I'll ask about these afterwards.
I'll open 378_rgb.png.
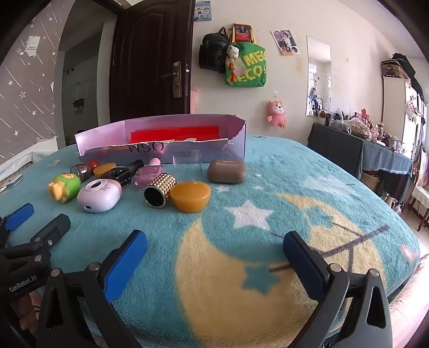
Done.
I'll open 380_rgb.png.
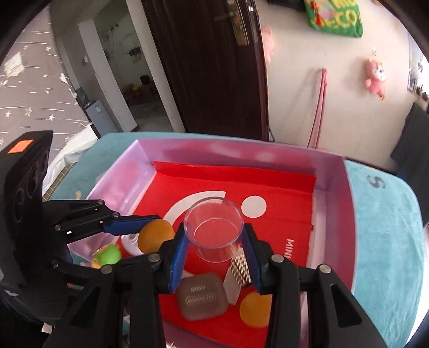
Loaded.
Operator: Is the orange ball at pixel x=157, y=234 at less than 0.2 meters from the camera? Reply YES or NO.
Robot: YES.
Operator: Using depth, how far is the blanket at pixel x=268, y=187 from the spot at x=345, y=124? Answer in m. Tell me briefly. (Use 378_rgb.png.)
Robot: ~1.373 meters
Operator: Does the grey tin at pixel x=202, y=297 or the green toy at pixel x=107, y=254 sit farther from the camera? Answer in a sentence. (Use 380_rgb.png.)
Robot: The green toy is more distant.
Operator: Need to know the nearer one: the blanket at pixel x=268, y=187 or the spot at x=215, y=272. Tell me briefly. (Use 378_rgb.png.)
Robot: The spot at x=215, y=272, by the look of it.
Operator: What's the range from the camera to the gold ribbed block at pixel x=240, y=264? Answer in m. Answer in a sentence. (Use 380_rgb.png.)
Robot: Its depth is about 0.140 meters.
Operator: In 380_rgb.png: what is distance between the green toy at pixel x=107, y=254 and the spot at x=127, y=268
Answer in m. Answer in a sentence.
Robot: My estimate is 0.132 meters.
